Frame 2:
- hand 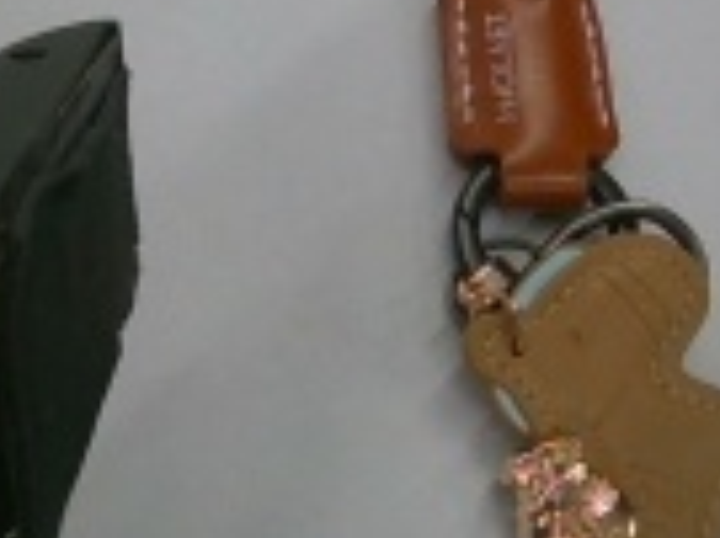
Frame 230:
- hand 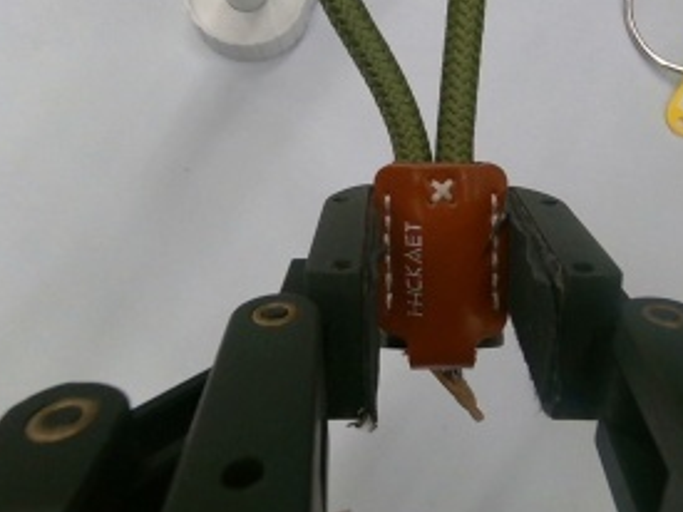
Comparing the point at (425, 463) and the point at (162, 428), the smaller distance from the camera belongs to the point at (162, 428).
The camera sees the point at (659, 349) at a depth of 63 mm.
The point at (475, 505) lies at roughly 250 mm from the camera.
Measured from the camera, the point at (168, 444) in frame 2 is 152 mm away.
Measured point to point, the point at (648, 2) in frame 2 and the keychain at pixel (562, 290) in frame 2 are 63 mm apart.
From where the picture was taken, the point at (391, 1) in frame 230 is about 276 mm away.
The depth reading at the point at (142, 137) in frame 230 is 272 mm.
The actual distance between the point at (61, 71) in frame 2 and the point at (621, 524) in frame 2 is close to 97 mm.
